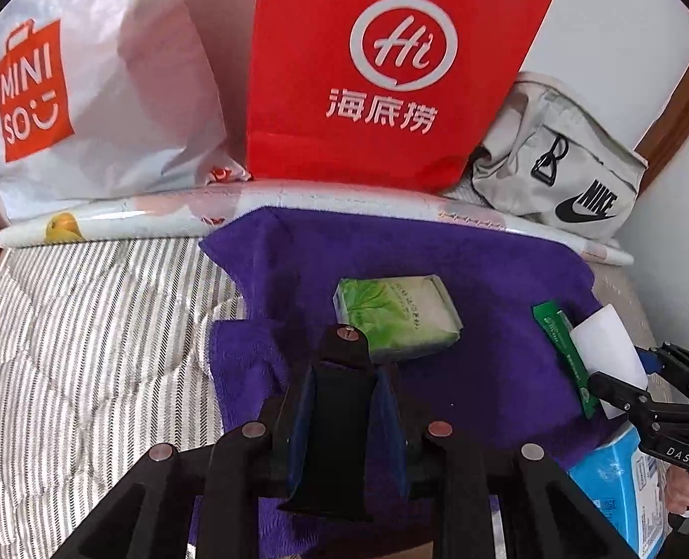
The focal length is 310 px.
How far away does pixel (211, 340) sit from the point where this was shot in cm? Format: JSON -> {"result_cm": 14.0}
I want to know how far pixel (278, 170) is from the camera. [cm] Format: JSON -> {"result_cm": 27.5}
Determine whether pixel (384, 119) is located at a distance greater than 40 cm from the camera. Format: JSON -> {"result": false}
From the camera, how far is pixel (212, 397) in cm? Format: JSON -> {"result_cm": 16.5}
Check whether the distance from the camera to pixel (416, 210) is below 10 cm. Format: JSON -> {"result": false}
Which of pixel (230, 375) and pixel (133, 164) is at the greater distance from the camera? Format: JSON -> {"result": "pixel (133, 164)"}
